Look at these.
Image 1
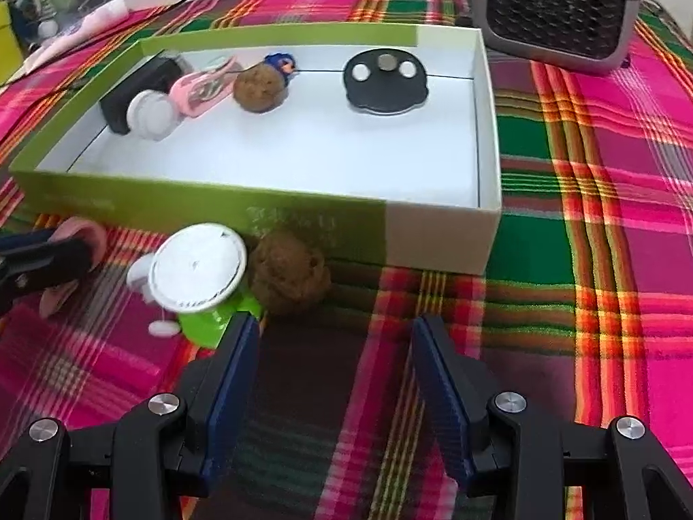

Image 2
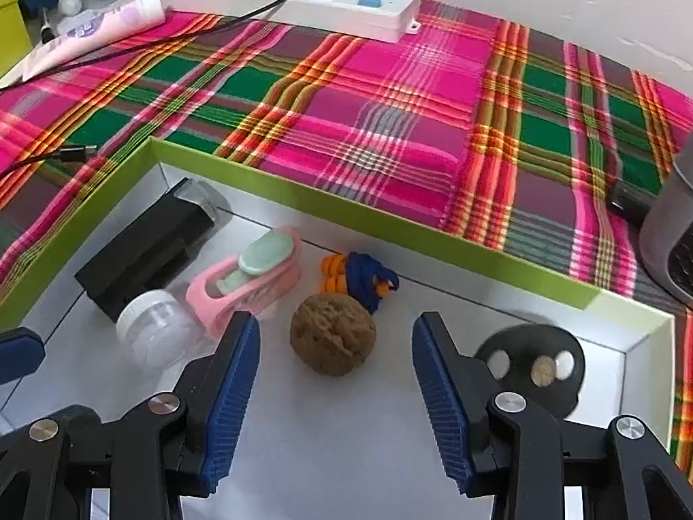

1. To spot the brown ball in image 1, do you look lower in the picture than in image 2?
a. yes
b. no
b. no
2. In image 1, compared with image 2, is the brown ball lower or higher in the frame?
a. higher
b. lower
a. higher
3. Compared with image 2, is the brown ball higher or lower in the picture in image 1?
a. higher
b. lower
a. higher
